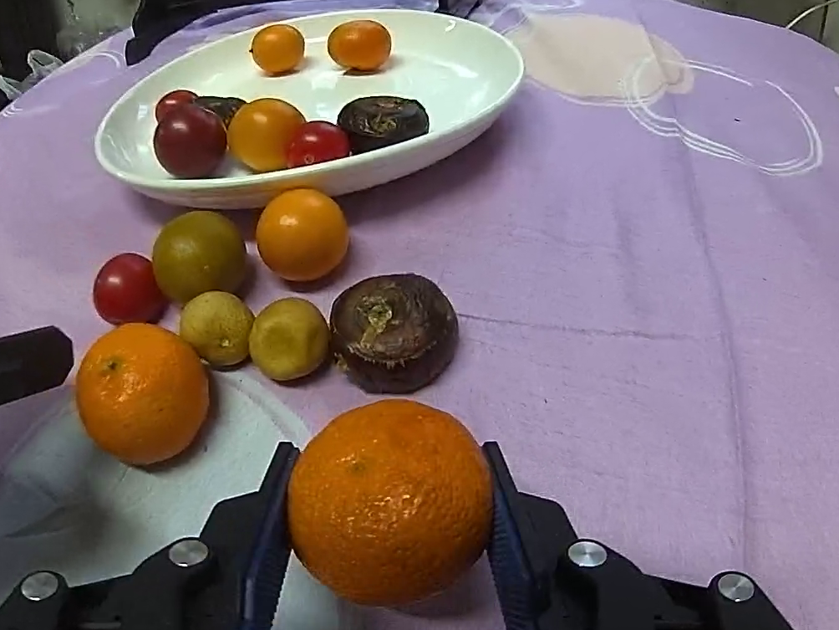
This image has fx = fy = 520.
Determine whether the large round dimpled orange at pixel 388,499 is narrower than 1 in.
no
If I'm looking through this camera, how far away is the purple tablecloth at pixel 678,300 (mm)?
From the lens, the purple tablecloth at pixel 678,300 is about 177 mm away.
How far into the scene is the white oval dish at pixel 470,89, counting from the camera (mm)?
The camera sees the white oval dish at pixel 470,89 at a depth of 286 mm.
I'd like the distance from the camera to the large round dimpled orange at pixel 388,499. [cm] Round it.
The z-distance from the camera to the large round dimpled orange at pixel 388,499 is 9 cm.
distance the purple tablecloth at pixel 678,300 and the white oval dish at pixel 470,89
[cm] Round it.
The distance of the purple tablecloth at pixel 678,300 from the white oval dish at pixel 470,89 is about 18 cm.
